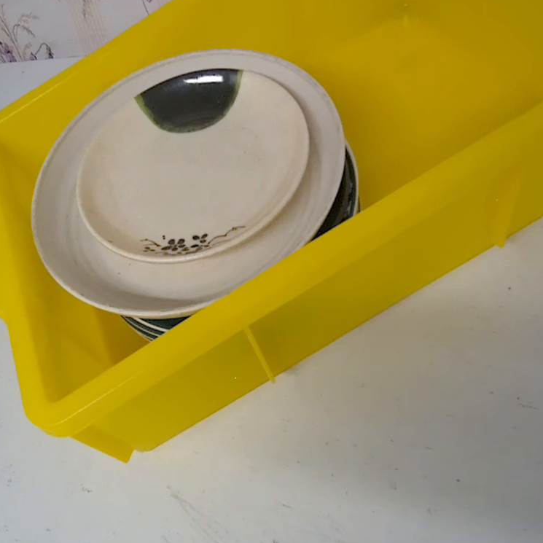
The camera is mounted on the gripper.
Does a 20 centimetres opening suffice to grasp the cream plate @ (194, 161) across its width? Return a boolean.
Answer:
True
i need the depth for the yellow plastic bin
(Unit: centimetres) Tell me briefly.
Answer:
Along the camera's viewing axis, the yellow plastic bin is 32.7 centimetres out.
Could you work out the distance between the white plate @ (141, 288) and the yellow plastic bin @ (506, 36)? (Unit: centimetres) Tell me briefly.
Answer:
The distance from the white plate @ (141, 288) to the yellow plastic bin @ (506, 36) is 28.8 centimetres.
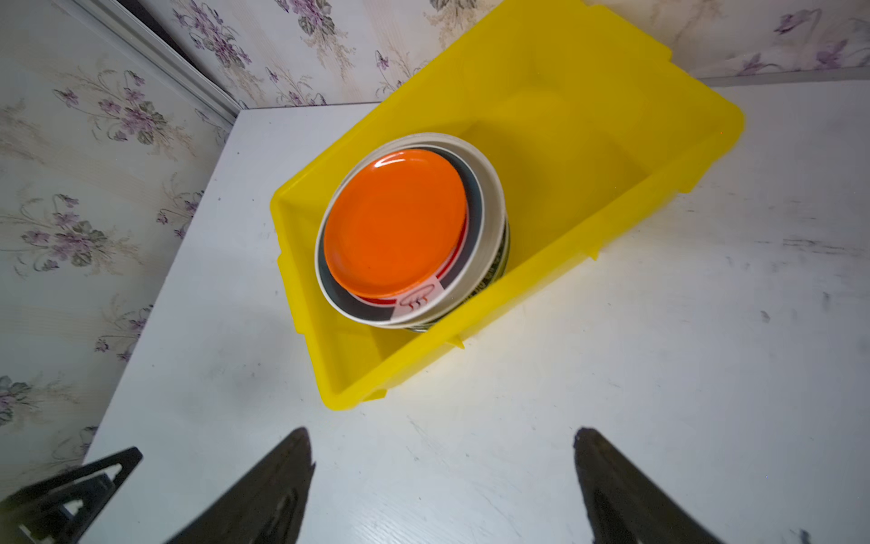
Does a 9 centimetres opening suffice to grasp the orange plate across its width? Return a boolean.
Answer:
False
i need the depth for the yellow plastic bin
(Unit: centimetres) Tell me briefly.
Answer:
Along the camera's viewing axis, the yellow plastic bin is 33.1 centimetres out.
Could you work out the distance between the orange plate @ (397, 216) and the yellow plastic bin @ (599, 131)? (Unit: centimetres) Tell me briefly.
Answer:
The distance from the orange plate @ (397, 216) to the yellow plastic bin @ (599, 131) is 23.5 centimetres.
